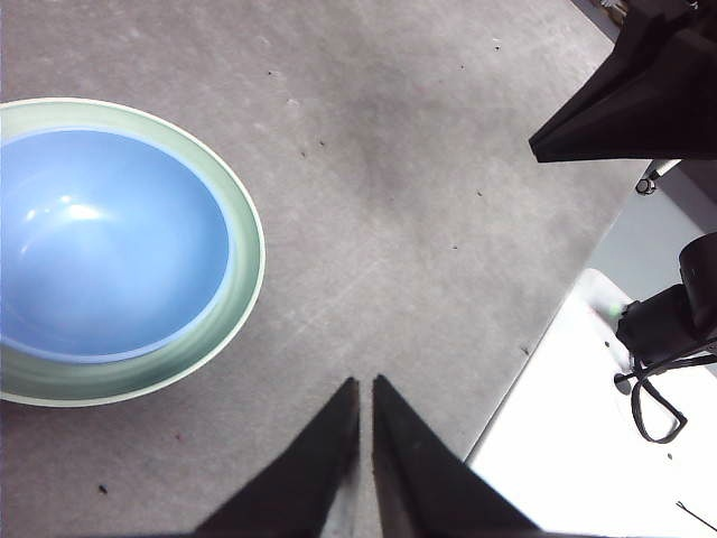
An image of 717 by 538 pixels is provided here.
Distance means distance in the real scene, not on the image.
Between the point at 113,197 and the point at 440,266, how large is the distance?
25.7 cm

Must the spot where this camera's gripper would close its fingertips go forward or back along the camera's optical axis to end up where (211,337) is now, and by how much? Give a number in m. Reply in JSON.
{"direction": "forward", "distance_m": 0.145}

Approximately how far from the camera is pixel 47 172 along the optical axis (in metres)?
0.269

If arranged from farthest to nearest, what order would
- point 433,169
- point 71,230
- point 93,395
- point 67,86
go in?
1. point 433,169
2. point 67,86
3. point 71,230
4. point 93,395

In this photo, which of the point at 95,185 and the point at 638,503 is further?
the point at 638,503

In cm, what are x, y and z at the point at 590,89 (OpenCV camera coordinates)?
(9.9, -8.0, 22.6)

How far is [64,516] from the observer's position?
0.250 meters

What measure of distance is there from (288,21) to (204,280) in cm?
32.7

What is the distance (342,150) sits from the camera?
448 mm

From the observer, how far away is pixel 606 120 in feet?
0.714

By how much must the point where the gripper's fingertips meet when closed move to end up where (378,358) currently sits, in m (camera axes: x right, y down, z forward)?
(0.007, 0.035, 0.246)

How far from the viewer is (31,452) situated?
0.841 feet

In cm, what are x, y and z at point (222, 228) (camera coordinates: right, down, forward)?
(-8.2, -2.4, 28.8)

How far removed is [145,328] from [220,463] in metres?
0.088

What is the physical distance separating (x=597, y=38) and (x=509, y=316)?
601mm

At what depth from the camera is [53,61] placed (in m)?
0.364

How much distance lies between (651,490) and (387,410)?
0.426 meters

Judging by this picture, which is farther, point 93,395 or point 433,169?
point 433,169

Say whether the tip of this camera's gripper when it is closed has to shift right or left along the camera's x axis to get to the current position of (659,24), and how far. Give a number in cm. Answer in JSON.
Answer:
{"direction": "right", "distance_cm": 11.5}

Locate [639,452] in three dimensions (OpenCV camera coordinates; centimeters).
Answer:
(23.1, 15.5, 43.5)

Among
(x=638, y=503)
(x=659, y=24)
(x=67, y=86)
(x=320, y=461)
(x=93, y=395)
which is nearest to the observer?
(x=320, y=461)

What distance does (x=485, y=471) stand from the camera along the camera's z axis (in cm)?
36.3

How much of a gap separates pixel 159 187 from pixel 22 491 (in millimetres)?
169

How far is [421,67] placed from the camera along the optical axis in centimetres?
56.3

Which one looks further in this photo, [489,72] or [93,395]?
[489,72]

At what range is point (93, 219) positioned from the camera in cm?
29.0

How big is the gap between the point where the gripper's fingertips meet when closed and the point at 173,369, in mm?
163
